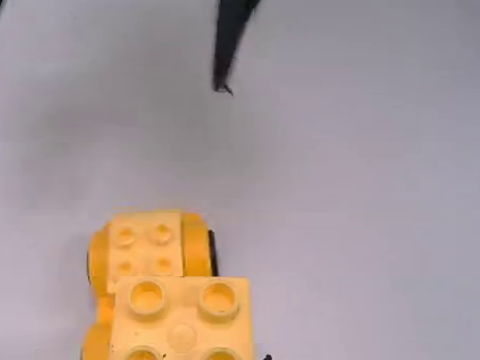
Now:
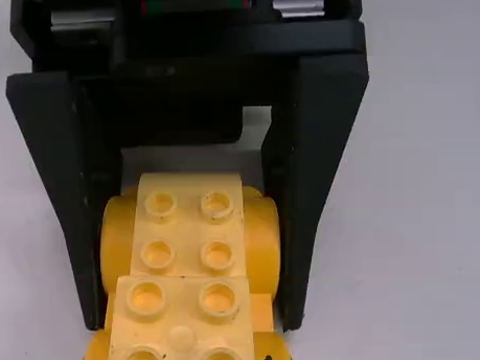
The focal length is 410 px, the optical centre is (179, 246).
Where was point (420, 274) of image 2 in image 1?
[351, 259]
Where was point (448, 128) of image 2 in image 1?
[368, 142]
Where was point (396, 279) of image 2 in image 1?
[333, 266]
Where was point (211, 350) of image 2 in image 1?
moved
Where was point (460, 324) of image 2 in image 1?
[381, 293]
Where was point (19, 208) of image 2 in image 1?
[49, 248]
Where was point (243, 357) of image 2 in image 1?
moved
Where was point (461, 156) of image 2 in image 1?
[379, 164]
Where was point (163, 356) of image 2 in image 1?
moved
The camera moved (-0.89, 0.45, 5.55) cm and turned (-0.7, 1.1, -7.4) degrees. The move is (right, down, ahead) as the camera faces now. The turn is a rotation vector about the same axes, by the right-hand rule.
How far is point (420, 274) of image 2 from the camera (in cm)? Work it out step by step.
Same point in image 1: (351, 259)
Lens distortion: small
With the camera's turn undone = (351, 259) rotated by (0.7, -1.1, 7.4) degrees = (339, 275)
Shift in x = 339 - 420 = -81 px
Pixels from centre = 339 - 179 = 160 px
Depth = (focal length × move right - pixels from centre × move ahead) / shift = (410 × (-0.89) - 160 × 5.55) / (-81) = (-364.9 - 888) / (-81) = -1252.9 / (-81) = 15.5 cm
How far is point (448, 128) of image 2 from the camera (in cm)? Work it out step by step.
Same point in image 1: (368, 142)
Lens distortion: small
With the camera's turn undone = (368, 142) rotated by (0.7, -1.1, 7.4) degrees = (371, 162)
Shift in x = 371 - 448 = -77 px
Pixels from centre = 371 - 179 = 192 px
Depth = (focal length × move right - pixels from centre × move ahead) / shift = (410 × (-0.89) - 192 × 5.55) / (-77) = (-364.9 - 1065.6) / (-77) = -1430.5 / (-77) = 18.6 cm
